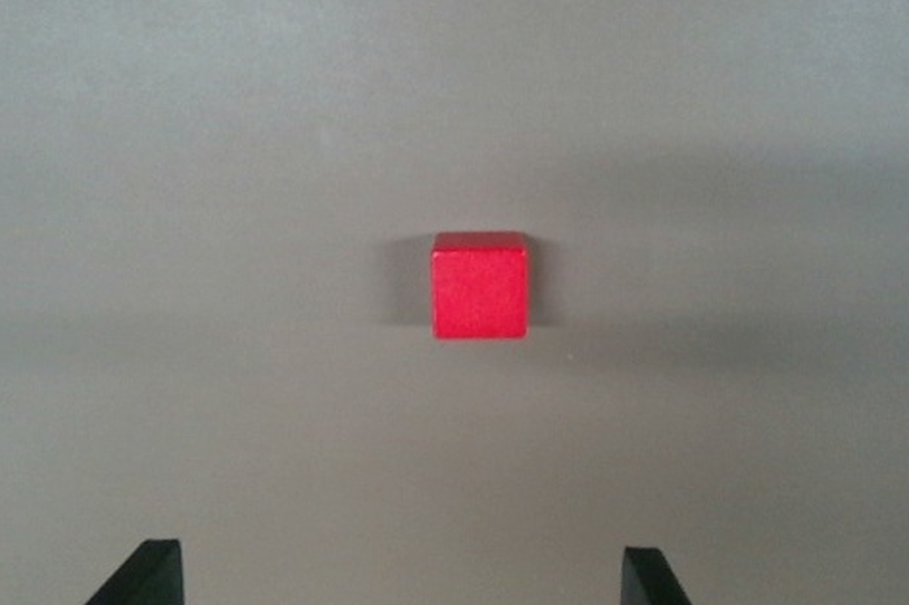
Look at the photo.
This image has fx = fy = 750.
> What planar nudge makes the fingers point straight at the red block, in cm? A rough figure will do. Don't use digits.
Three centimetres right / six centimetres up.
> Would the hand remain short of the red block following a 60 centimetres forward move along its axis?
No.
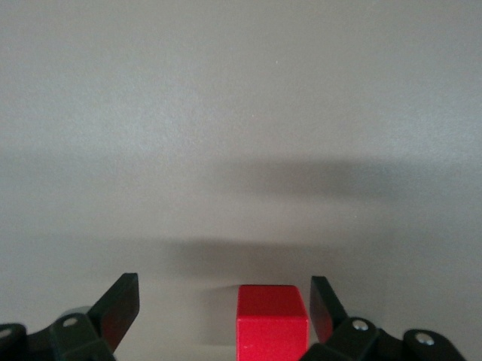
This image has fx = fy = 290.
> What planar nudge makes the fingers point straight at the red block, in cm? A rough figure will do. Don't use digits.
Three centimetres right / three centimetres down.
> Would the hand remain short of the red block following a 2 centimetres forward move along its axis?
Yes.
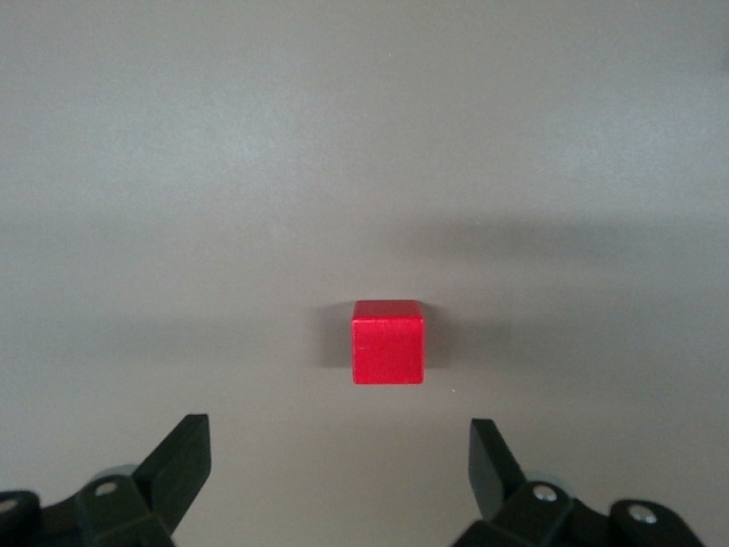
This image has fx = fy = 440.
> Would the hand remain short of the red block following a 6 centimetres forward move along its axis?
Yes.
